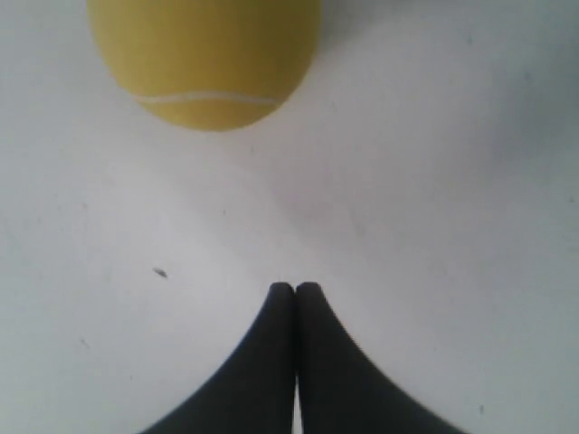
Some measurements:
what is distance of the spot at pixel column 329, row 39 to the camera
0.151m
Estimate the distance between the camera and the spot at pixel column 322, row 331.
0.089m
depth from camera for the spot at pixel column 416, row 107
0.152m
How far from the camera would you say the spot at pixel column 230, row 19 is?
0.099m
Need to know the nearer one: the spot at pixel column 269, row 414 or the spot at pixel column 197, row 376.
the spot at pixel column 269, row 414
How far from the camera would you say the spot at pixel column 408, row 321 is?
0.161m
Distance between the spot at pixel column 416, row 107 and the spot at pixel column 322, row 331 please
0.093m
